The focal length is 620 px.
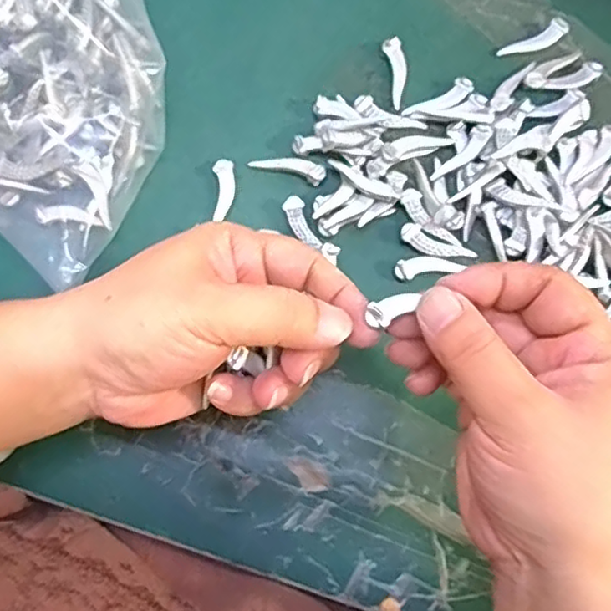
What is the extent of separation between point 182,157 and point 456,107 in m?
0.145

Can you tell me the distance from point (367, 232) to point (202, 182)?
8.7cm

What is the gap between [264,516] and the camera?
27.9cm

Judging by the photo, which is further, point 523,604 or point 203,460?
point 203,460

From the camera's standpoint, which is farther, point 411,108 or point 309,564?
point 411,108

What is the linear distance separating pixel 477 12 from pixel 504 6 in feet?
0.049

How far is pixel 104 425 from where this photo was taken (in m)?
0.283

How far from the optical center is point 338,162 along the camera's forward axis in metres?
0.317

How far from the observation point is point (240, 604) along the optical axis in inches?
9.56

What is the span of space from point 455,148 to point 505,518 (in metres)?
0.195

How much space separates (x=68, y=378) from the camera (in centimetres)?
21.8

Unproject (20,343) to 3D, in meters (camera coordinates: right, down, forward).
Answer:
(-0.102, 0.014, 0.214)

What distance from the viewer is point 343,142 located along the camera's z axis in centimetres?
31.6

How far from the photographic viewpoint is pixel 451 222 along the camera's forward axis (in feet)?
1.033

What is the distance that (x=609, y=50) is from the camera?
1.163ft

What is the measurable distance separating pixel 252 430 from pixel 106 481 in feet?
0.232

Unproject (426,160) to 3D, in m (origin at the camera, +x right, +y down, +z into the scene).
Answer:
(0.062, -0.074, 0.328)

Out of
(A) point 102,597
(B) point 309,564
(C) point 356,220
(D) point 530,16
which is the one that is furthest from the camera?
(D) point 530,16

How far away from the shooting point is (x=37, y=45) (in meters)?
0.296

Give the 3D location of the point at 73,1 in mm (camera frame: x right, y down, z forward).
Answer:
(-113, -148, 301)

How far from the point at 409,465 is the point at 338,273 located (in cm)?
10.6

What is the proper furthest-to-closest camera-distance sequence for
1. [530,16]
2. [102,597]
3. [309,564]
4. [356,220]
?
[530,16]
[356,220]
[309,564]
[102,597]

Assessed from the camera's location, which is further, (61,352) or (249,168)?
(249,168)
